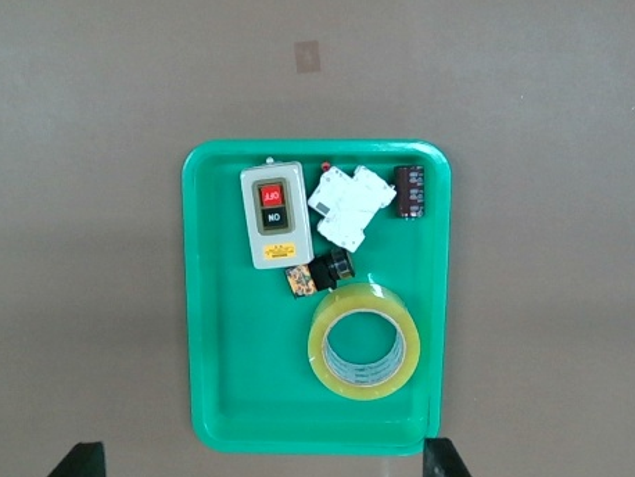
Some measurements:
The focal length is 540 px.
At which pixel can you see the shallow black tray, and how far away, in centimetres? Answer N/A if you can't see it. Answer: N/A
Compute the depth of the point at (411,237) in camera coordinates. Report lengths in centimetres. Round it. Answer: 56
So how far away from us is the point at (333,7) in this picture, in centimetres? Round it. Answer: 53
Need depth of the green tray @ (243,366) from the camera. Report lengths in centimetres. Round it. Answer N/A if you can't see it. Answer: 59
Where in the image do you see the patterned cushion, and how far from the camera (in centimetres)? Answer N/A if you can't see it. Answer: N/A
